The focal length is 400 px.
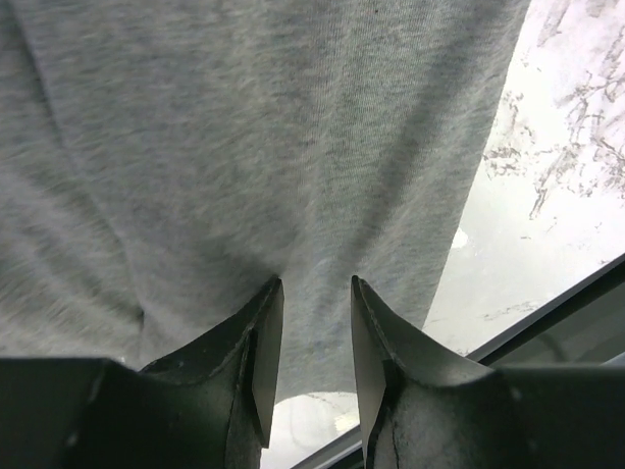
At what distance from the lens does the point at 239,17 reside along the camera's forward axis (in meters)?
0.102

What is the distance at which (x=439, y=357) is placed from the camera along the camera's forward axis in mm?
77

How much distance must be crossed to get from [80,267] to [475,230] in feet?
0.555

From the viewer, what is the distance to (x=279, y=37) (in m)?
0.109

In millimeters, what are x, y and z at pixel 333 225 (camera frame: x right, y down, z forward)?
(8, -3, 157)

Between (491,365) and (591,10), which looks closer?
(591,10)

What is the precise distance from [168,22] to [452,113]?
91 millimetres

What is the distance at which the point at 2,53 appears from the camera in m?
0.096

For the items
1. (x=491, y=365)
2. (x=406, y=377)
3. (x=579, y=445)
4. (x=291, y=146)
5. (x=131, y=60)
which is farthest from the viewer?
(x=491, y=365)

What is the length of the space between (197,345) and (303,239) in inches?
2.98

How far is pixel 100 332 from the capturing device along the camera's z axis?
0.165 meters

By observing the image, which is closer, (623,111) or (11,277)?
(11,277)

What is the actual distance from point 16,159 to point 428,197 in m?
0.136

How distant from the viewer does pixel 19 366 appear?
34mm

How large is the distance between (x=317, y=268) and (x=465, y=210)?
0.237ft

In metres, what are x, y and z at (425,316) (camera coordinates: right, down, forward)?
(0.061, 0.044, 0.214)

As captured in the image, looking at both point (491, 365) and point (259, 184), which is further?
point (491, 365)

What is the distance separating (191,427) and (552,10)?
6.04 inches

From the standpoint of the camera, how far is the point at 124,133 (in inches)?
4.41

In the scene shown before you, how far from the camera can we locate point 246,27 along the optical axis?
0.104m

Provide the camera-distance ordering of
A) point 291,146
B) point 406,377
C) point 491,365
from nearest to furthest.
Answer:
point 406,377
point 291,146
point 491,365

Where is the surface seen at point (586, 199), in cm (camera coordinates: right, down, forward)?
(13.6, -1.7, 19.4)

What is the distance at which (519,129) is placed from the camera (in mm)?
156
